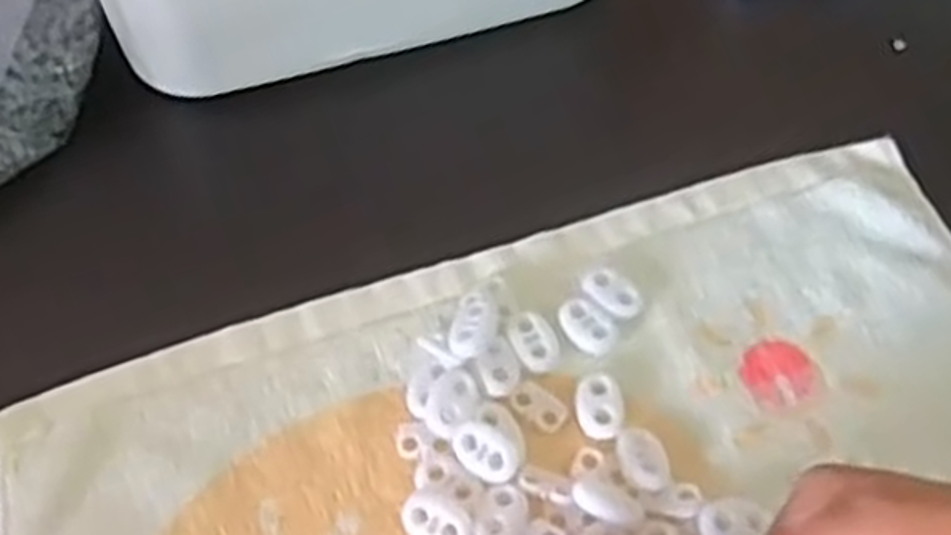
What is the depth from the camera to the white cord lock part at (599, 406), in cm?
37.6
